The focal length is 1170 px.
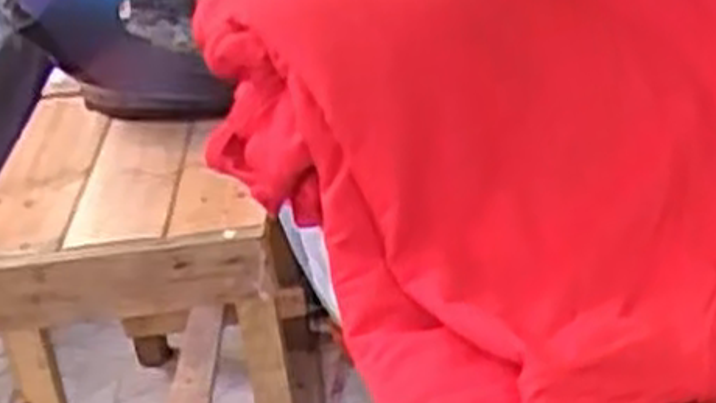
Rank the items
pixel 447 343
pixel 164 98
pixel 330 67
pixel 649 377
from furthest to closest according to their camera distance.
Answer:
pixel 164 98, pixel 330 67, pixel 447 343, pixel 649 377

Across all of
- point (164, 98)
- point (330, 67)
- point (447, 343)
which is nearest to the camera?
point (447, 343)

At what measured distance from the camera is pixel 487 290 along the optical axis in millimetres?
568

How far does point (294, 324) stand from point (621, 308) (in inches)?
45.65

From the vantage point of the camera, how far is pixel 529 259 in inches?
22.72

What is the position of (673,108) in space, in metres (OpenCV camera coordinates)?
(0.173, -0.051, 0.630)

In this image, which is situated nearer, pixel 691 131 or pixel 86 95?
pixel 691 131

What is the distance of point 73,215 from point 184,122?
7.52 inches

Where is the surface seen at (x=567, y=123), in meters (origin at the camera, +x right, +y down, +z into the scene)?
(0.114, -0.042, 0.628)

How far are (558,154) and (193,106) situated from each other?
0.755m

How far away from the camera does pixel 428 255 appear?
582mm

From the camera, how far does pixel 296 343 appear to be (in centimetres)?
169.0

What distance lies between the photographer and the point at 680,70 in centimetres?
63.8

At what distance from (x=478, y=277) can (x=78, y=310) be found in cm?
66.2

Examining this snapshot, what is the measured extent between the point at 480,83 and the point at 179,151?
673 millimetres

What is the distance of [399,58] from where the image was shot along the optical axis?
2.039 ft

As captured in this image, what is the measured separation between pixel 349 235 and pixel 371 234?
11mm

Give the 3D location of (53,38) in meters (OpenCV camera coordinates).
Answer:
(-0.337, -0.182, 1.322)

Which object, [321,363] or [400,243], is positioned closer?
[400,243]

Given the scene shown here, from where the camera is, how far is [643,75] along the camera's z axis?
0.640m

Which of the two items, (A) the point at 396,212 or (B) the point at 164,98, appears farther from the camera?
(B) the point at 164,98

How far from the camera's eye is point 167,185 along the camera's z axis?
122.2cm

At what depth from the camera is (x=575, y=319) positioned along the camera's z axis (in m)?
0.539
